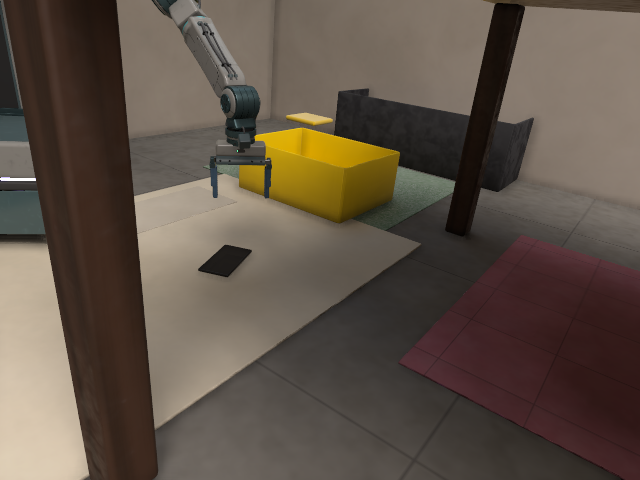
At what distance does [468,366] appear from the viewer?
2.917ft

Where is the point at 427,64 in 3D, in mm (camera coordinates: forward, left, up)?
(2216, -513, 838)

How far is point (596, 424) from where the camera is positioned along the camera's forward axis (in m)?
0.781

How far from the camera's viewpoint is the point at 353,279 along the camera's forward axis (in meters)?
1.148

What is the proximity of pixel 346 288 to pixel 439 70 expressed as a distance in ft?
4.937

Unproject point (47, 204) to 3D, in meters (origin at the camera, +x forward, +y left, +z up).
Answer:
(0.436, 0.256, 0.033)

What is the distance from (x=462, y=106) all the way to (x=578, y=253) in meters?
1.016

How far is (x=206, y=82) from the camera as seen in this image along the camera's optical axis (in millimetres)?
2432

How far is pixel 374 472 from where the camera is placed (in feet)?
2.184

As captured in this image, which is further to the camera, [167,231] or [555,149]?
[555,149]

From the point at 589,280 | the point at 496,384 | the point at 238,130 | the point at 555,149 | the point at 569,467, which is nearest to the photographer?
the point at 569,467

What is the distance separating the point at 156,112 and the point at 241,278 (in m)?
1.480

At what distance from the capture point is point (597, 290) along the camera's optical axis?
1.213 metres

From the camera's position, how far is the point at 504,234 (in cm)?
151.8

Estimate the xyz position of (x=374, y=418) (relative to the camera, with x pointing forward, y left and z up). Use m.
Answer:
(0.757, -0.089, -0.291)

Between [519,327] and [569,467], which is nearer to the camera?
[569,467]

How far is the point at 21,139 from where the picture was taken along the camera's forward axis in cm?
107.8

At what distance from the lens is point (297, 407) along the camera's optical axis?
0.764 m

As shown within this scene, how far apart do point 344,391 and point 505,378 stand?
31.0 centimetres

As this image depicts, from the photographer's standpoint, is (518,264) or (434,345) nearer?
(434,345)

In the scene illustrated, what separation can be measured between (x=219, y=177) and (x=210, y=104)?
90.9 cm

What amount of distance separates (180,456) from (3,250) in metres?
0.788

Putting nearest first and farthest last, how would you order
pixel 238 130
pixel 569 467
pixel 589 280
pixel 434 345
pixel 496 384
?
1. pixel 569 467
2. pixel 496 384
3. pixel 434 345
4. pixel 238 130
5. pixel 589 280
